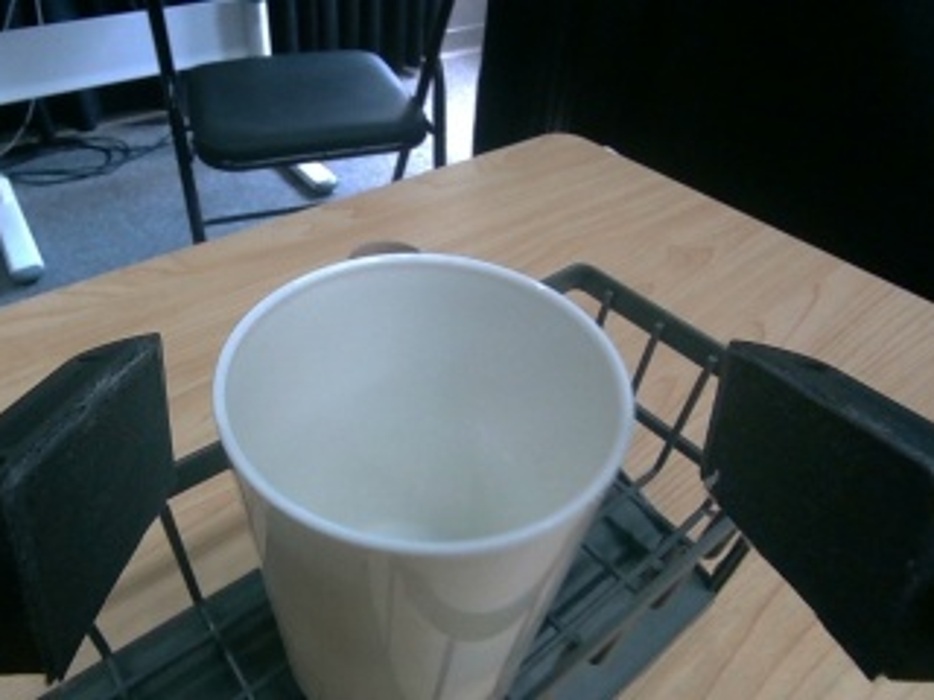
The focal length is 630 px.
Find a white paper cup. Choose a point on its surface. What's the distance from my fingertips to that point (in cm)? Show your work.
Where the fingertips would meet: at (437, 386), depth ≈ 11.2 cm
White paper cup: at (424, 438), depth ≈ 16.1 cm
Forward = object depth - fingertip depth = 16.1 - 11.2 = 4.9 cm
Right of the fingertips ≈ 0.2 cm
Down from the fingertips ≈ 1.6 cm
Distance = sqrt(forward^2 + right^2 + down^2) = sqrt(4.9^2 + 0.2^2 + 1.6^2) = 5.2 cm
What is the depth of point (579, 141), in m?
0.523
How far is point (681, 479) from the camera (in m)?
0.275
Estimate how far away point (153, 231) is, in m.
1.499
